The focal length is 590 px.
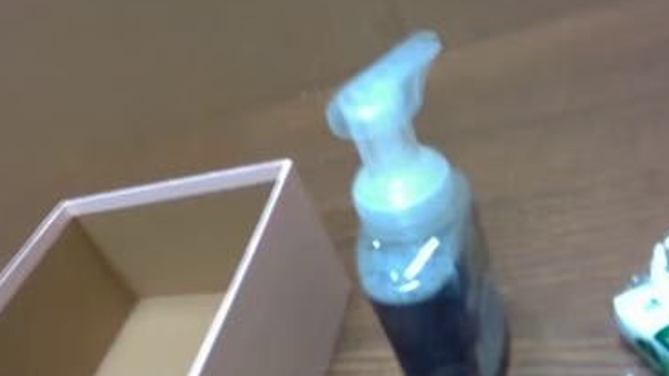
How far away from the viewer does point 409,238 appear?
0.763ft

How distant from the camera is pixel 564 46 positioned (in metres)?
0.53

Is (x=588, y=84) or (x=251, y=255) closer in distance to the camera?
(x=251, y=255)

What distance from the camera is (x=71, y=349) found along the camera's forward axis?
38.8cm

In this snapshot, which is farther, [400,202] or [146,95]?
[146,95]

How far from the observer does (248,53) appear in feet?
2.10

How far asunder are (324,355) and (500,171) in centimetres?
18.8

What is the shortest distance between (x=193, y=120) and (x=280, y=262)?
17.52 inches

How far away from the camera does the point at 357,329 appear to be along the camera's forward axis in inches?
13.93

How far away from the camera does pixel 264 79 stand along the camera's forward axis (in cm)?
65.8

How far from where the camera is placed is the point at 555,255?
34.9 cm

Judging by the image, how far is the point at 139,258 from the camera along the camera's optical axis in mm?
412

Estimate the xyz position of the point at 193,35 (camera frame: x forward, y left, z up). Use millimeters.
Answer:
(636, 153, 164)

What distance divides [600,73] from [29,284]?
44.7 centimetres

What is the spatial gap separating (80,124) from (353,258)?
1.586 feet

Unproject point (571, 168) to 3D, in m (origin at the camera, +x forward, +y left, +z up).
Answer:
(0.404, -0.154, 0.012)

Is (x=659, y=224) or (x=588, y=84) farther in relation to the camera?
(x=588, y=84)

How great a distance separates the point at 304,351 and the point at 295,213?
0.07 m

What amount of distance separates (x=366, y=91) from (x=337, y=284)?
0.17 metres

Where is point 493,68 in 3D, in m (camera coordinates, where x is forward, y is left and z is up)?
(0.549, -0.140, 0.106)

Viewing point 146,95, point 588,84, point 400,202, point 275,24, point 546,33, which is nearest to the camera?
point 400,202

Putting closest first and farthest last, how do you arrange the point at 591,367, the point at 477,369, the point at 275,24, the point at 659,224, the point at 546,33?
1. the point at 477,369
2. the point at 591,367
3. the point at 659,224
4. the point at 546,33
5. the point at 275,24

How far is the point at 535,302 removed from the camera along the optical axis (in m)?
0.33
